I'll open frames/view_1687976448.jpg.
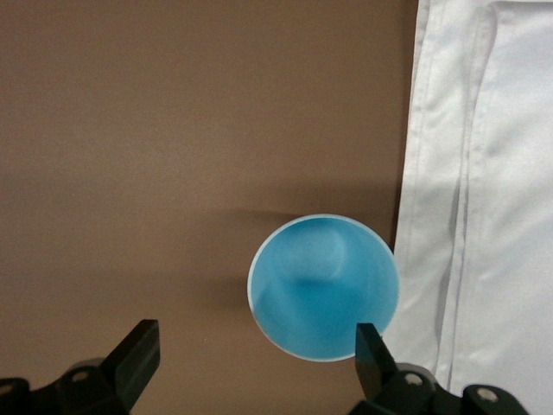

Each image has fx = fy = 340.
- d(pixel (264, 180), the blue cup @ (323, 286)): 8.9 centimeters.
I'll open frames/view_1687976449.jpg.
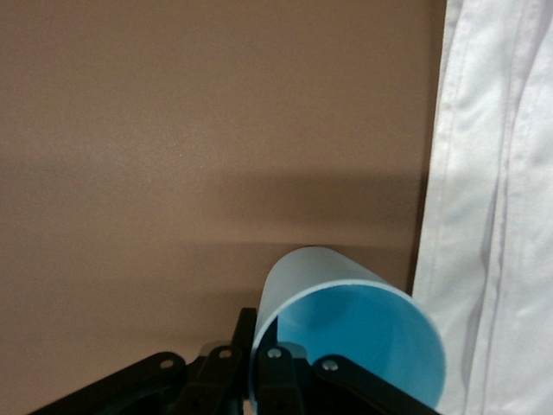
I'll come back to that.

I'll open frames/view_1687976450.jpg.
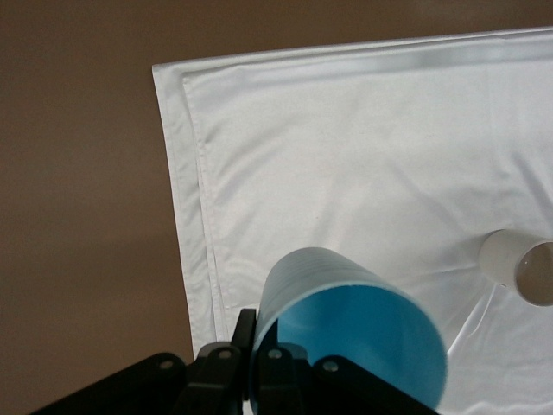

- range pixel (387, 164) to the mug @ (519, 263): 21.7 centimeters.
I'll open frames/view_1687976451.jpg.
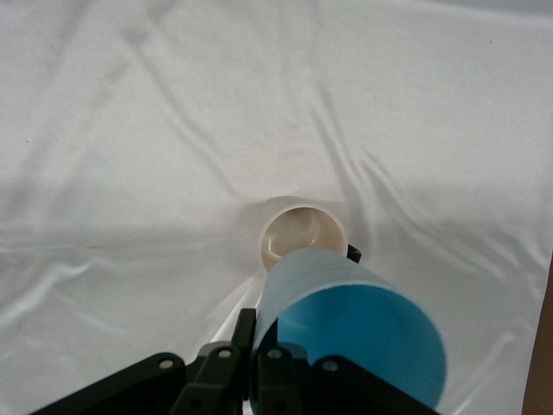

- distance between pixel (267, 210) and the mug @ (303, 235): 5.5 centimeters.
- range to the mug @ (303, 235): 42.8 centimeters.
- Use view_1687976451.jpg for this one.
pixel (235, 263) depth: 41.9 centimeters.
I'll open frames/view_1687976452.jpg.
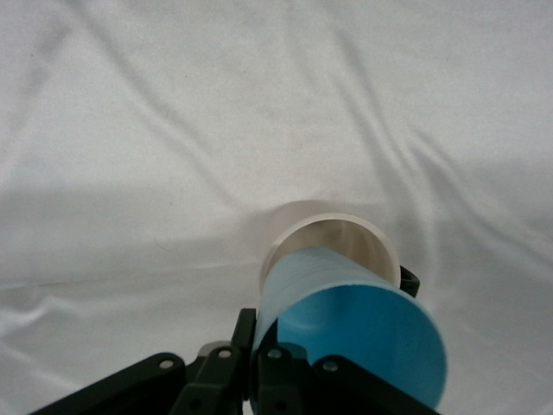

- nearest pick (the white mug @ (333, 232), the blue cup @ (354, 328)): The blue cup.
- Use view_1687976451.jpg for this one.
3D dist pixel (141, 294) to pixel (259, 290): 14.5 centimeters.
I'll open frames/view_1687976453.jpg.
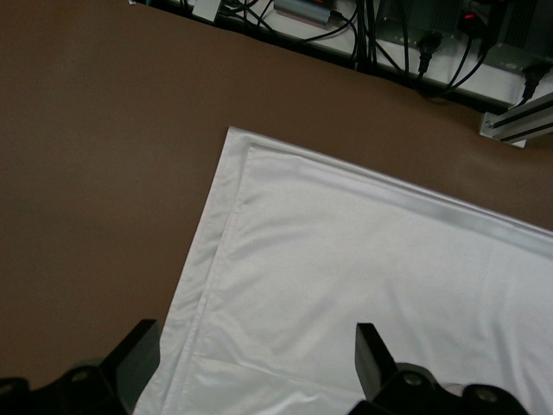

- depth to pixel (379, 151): 55.9 centimeters.
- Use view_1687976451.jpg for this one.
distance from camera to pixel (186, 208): 39.7 centimeters.
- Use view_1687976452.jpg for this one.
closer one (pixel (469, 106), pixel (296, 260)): Pixel (296, 260).
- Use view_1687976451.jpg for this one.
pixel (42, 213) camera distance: 37.1 centimeters.
